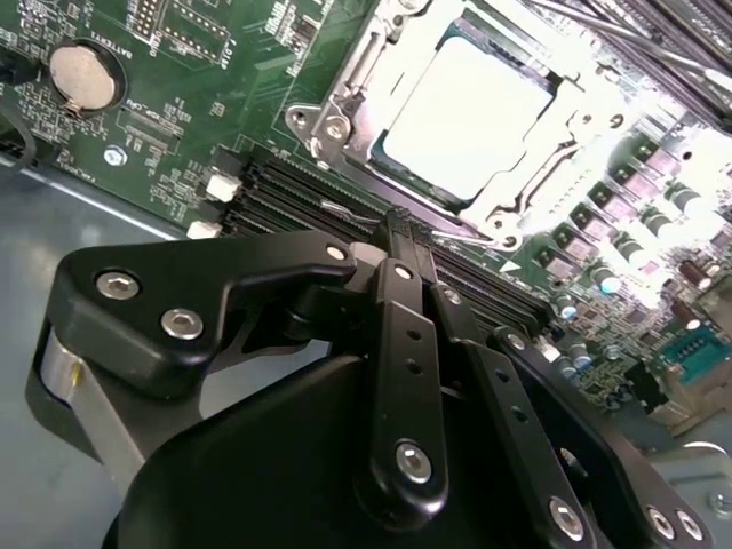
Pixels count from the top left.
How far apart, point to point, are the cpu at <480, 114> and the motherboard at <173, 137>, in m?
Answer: approximately 0.11m
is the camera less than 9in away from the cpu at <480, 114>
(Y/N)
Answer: Y
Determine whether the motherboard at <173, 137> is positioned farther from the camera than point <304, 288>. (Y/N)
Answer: Y
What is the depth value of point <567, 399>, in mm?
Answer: approximately 102mm
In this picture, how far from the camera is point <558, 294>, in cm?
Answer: approximately 20cm
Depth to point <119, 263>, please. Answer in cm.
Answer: approximately 8cm
